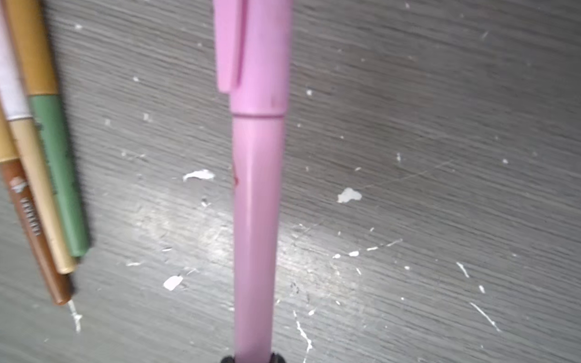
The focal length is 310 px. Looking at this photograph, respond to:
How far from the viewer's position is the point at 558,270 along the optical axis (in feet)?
0.516

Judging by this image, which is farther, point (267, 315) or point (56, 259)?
point (56, 259)

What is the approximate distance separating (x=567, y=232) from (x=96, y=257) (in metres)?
0.237

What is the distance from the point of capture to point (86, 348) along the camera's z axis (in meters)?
0.178

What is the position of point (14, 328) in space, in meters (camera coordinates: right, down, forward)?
(-0.179, 0.089, 0.178)

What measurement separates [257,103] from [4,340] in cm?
24.3

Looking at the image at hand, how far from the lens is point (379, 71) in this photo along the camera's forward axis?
143mm

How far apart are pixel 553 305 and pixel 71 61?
260 millimetres

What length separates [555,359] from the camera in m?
0.166

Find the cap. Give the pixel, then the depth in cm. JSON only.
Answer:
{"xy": [253, 12], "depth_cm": 6.0}

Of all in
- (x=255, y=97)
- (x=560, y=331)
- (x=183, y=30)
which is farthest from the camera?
(x=560, y=331)

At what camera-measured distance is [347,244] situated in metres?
0.159

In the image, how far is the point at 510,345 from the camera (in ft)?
0.543

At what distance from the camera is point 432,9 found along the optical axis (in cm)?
13.8

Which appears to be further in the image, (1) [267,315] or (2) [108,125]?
(2) [108,125]

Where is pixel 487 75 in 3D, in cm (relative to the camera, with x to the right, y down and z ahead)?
(8.2, -4.1, 14.2)

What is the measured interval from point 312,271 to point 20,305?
184 millimetres

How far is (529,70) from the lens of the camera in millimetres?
141

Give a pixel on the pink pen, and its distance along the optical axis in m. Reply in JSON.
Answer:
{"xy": [258, 212], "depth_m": 0.071}
